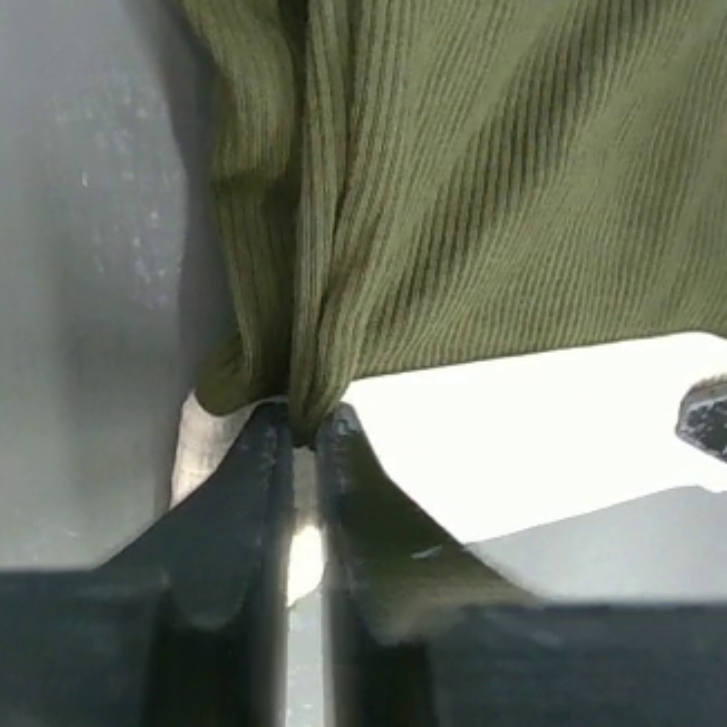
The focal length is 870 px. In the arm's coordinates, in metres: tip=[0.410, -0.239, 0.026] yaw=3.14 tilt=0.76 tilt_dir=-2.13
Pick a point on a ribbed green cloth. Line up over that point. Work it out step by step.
Ribbed green cloth: at (534, 27)
Going straight down, the gripper lands at: (285, 411)
Offset right in the image ≈ 0.041 m
Offset up in the image ≈ 0.065 m
Image right, in the arm's axes = (cos(yaw), sin(yaw)) = (cos(3.14), sin(3.14)) = (-1.000, 0.002)
Image up, in the arm's axes = (-sin(yaw), cos(yaw)) = (-0.002, -1.000)
Move = offset right · image right + offset up · image up = 0.041 · (-1.000, 0.002) + 0.065 · (-0.002, -1.000) = (-0.041, -0.065) m
Target = tip + move = (0.410, -0.239) + (-0.041, -0.065) = (0.369, -0.304) m
Distance to move = √((-0.041)² + (-0.065)²) = 0.077 m
Already lined up (within 0.02 m)? 0.077 ≥ 0.02, so no
